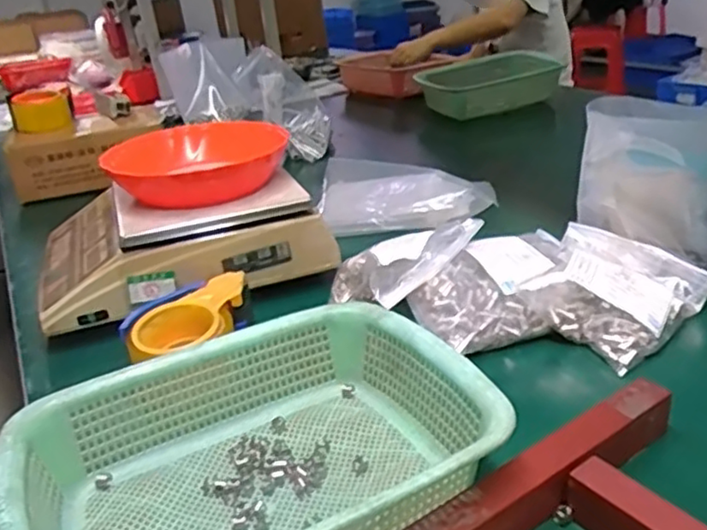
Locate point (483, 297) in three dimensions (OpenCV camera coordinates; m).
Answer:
(0.127, 0.031, 0.636)

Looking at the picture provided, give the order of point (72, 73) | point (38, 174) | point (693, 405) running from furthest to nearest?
point (72, 73) > point (38, 174) > point (693, 405)

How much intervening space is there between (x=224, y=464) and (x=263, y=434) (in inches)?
1.55

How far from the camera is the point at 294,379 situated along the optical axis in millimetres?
547

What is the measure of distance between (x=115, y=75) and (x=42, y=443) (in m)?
1.849

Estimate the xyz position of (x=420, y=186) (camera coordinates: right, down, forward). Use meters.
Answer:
(0.094, -0.110, 0.909)

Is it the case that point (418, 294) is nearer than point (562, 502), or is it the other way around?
point (562, 502)

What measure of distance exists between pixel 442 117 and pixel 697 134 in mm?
886

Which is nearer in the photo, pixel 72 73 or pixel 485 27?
pixel 485 27

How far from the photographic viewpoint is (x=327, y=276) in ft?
2.494

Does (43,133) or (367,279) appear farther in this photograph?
(43,133)

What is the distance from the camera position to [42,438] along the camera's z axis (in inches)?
17.16

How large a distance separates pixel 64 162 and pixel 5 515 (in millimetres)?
919

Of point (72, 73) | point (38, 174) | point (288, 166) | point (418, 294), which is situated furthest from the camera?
point (72, 73)

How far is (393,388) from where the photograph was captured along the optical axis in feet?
1.736

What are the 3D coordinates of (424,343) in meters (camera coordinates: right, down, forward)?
(0.054, 0.059, 0.491)

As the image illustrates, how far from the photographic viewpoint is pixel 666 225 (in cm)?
63.4

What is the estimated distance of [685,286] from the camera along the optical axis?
2.076 feet

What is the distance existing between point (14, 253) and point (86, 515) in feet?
1.877

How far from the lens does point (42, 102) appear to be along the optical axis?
1.121 meters

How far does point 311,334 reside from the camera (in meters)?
0.544

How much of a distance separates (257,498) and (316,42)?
2.214 meters

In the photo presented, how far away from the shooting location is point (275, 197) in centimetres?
72.8
